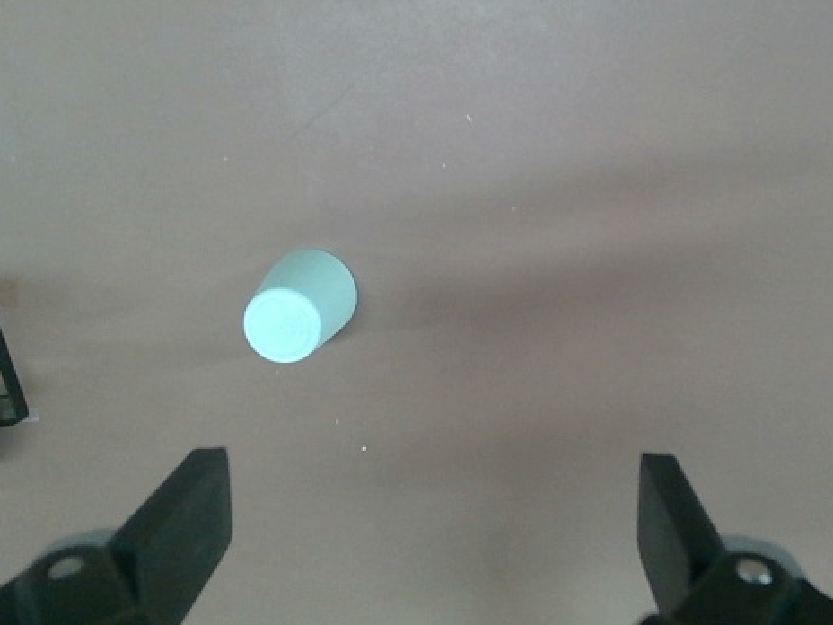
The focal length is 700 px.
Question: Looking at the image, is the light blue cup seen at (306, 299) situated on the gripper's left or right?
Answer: left

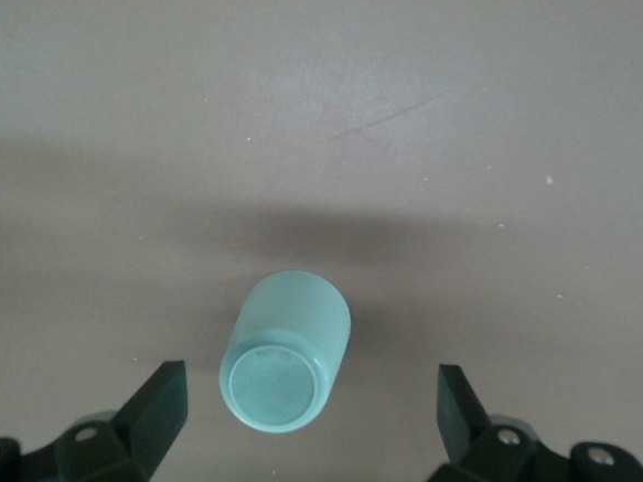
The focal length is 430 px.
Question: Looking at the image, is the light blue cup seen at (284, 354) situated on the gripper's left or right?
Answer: left

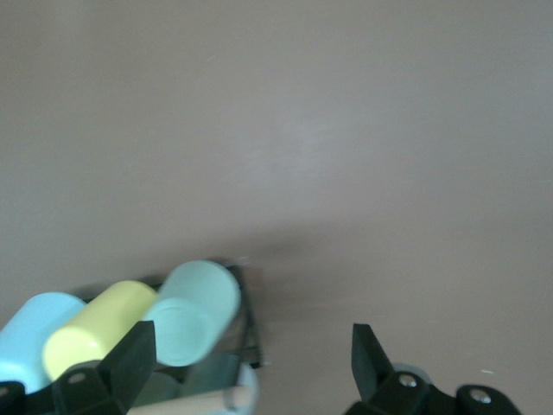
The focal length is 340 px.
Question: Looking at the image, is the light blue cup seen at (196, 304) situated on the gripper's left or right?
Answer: left

